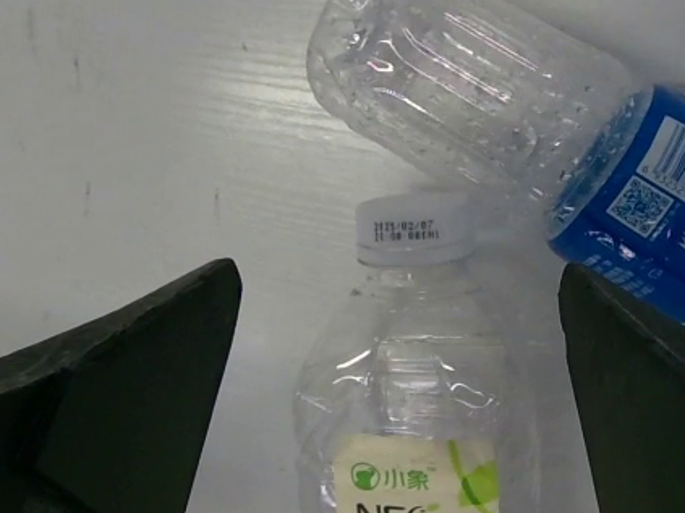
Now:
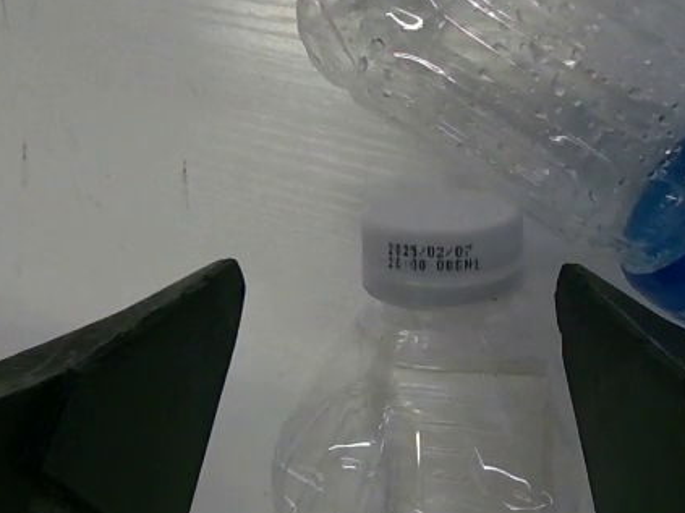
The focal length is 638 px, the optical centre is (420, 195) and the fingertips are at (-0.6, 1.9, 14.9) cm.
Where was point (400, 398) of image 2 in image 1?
[386, 335]
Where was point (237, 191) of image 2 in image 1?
[257, 210]
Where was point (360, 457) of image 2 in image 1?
[357, 382]
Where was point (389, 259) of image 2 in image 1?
[375, 235]
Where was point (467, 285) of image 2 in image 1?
[431, 249]
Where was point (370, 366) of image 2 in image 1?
[362, 316]
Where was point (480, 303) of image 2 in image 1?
[441, 262]
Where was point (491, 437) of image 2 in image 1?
[453, 359]
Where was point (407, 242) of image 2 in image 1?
[387, 220]
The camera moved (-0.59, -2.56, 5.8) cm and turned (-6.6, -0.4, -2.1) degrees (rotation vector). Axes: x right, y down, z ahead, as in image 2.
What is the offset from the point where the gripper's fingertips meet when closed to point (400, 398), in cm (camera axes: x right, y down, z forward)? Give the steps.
In image 1: (386, 335)
Lens distortion: small
Corrected for the turn = (386, 335) rotated by (6.6, 0.4, 2.1) degrees = (387, 258)
Disparity in y = 258 - 398 = -140 px
Pixels from centre = 258 - 195 = 63 px
Depth = (focal length * move down - pixels from centre * move ahead) / disparity = (638 * (-2.56) - 63 * 5.8) / (-140) = (-1633.28 - 365.4) / (-140) = -1998.68 / (-140) = 14.3 cm
Right of the camera = (x - centre x) * depth / focal length = (400 - 420) * 14.3 / 638 = -0.4 cm
Down from the camera = (y - centre y) * depth / focal length = (398 - 195) * 14.3 / 638 = 4.5 cm
From the fingertips = (right, down, depth) - fingertips = (-0.4, 4.5, 14.3) - (-0.6, 1.9, 14.9) = (0.2, 2.6, -0.6) cm
Is that point where the fingertips would close? maybe
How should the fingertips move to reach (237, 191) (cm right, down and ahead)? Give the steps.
In image 1: (257, 210)
Lens distortion: small
Corrected for the turn = (257, 210) rotated by (6.6, 0.4, 2.1) degrees = (262, 130)
Disparity in y = 130 - 191 = -61 px
Pixels from centre = 130 - 195 = -65 px
Depth = (focal length * move down - pixels from centre * move ahead) / disparity = (638 * (-2.56) - (-65) * 5.8) / (-61) = (-1633.28 - (-377)) / (-61) = -1256.28 / (-61) = 20.6 cm
Right of the camera = (x - centre x) * depth / focal length = (237 - 420) * 20.6 / 638 = -5.9 cm
Down from the camera = (y - centre y) * depth / focal length = (191 - 195) * 20.6 / 638 = -0.1 cm
From the fingertips = (right, down, depth) - fingertips = (-5.9, -0.1, 20.6) - (-0.6, 1.9, 14.9) = (-5.3, -2.0, 5.7) cm
Is that point where the fingertips would close? no
